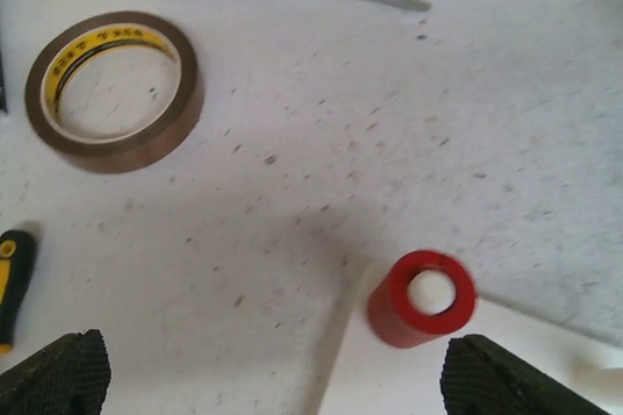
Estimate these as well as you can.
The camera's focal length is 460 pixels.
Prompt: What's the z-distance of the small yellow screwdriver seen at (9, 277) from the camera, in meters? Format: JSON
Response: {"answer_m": 0.218}

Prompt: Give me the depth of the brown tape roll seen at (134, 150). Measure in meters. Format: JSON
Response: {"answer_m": 0.237}

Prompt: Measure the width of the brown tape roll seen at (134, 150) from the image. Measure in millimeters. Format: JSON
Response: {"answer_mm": 97}

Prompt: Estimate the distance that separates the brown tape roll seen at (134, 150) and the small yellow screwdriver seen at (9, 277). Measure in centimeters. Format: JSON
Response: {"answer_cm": 8.6}

